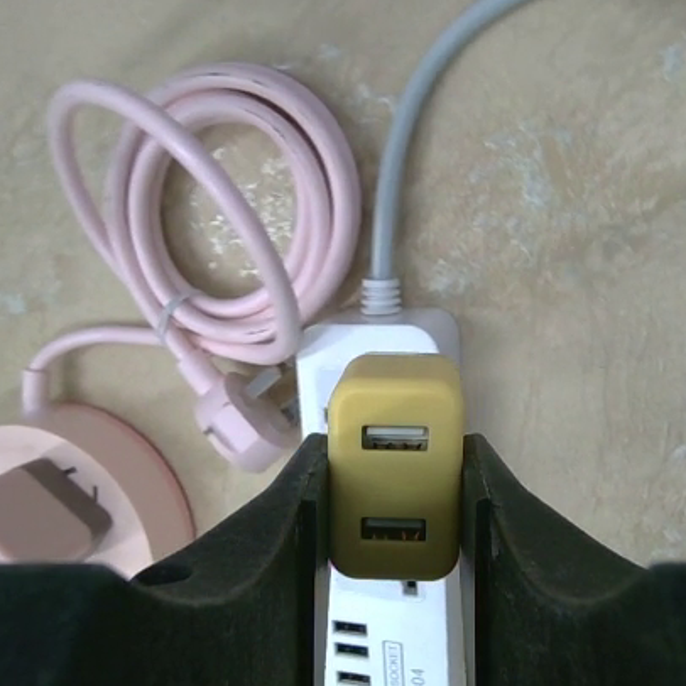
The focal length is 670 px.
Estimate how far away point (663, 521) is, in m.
0.231
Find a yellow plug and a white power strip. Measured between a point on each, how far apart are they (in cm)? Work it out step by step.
Yellow plug: pixel (397, 402), depth ≈ 12.5 cm
White power strip: pixel (394, 659), depth ≈ 23.8 cm
Offset across the image ≈ 9.7 cm
Depth offset = 23.8 − 12.5 = 11.3 cm
Total distance = √(offset across the image² + depth offset²) = √(9.7² + 11.3²) = 14.9 cm
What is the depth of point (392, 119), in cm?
22.1
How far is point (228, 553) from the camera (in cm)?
8.2
